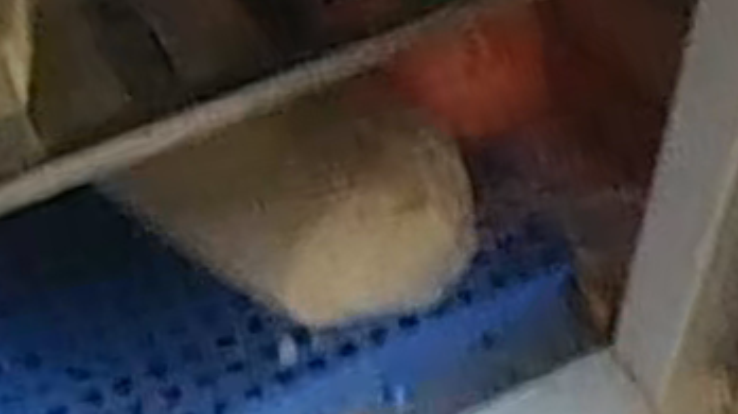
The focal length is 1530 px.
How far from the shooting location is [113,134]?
1.927 ft

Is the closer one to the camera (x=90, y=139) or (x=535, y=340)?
(x=90, y=139)

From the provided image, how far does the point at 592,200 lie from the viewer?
0.959 meters

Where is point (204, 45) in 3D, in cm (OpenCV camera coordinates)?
(-6.5, -6.4, 61.6)

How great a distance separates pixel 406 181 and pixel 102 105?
0.324 metres

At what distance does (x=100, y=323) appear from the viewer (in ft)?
3.082

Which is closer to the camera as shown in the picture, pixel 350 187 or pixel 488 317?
pixel 350 187

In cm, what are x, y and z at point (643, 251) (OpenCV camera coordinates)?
(15.0, 2.4, 82.8)

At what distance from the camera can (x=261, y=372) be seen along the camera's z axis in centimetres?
91.5

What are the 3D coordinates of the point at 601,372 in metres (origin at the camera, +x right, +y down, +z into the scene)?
(0.140, 0.100, 0.916)

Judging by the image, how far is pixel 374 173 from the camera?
89.4 cm

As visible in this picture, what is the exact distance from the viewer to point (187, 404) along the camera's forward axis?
906 millimetres

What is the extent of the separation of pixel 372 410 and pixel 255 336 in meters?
0.097

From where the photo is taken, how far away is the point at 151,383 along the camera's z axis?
2.997 ft

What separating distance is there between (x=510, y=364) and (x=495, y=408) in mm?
82

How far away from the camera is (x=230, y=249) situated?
2.927 feet

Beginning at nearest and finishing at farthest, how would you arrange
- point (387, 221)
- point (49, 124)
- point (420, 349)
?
point (49, 124) → point (387, 221) → point (420, 349)

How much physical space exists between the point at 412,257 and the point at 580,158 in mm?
151

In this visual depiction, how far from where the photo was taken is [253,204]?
89.3 cm

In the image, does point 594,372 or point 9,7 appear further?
point 594,372

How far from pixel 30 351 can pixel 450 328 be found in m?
0.256

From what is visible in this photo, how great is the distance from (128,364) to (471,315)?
0.216 metres

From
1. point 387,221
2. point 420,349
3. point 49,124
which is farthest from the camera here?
point 420,349
